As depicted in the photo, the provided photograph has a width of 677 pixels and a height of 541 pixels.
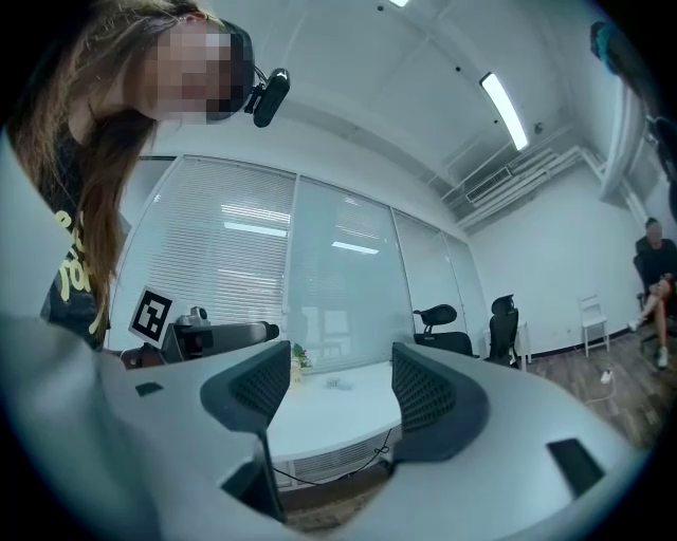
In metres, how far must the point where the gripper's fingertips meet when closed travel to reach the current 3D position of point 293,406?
0.557

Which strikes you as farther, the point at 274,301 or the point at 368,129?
the point at 368,129

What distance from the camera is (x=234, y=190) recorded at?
1.008 meters

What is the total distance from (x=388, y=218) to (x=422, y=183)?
1.698 m

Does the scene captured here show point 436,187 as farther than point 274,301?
Yes

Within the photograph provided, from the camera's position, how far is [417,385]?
0.213 feet

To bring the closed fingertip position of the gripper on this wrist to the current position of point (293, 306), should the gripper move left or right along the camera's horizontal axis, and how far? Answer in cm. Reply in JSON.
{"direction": "left", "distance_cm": 26.9}

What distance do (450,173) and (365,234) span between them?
91.59 inches

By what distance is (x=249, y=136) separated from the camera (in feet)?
4.016

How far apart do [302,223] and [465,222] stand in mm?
3135

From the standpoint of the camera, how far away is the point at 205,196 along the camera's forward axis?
89.0cm

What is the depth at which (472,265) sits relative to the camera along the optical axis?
241.5 cm

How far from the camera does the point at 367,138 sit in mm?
1964

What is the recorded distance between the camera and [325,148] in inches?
64.89

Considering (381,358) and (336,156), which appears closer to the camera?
(381,358)

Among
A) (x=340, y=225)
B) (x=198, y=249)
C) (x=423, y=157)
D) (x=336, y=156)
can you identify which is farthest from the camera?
(x=423, y=157)

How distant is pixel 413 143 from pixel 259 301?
2.701 meters

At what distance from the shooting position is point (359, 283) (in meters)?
1.191

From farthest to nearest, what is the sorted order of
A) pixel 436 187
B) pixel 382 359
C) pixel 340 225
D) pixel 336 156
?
1. pixel 436 187
2. pixel 336 156
3. pixel 340 225
4. pixel 382 359

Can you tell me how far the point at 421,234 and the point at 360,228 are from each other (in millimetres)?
987

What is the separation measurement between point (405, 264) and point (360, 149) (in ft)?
5.905

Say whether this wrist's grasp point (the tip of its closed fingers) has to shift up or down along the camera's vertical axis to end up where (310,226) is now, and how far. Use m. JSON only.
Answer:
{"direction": "up", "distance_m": 0.359}

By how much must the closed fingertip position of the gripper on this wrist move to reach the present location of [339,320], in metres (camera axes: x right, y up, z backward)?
(0.004, -0.305, -0.912)

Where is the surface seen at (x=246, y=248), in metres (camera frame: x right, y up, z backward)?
(-0.583, 0.112, -0.921)

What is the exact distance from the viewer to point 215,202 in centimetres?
91.3

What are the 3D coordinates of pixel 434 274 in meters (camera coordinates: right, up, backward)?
(1.101, -0.089, -1.691)

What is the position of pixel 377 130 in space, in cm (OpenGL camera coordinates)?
(50.2, 181.8, -171.2)
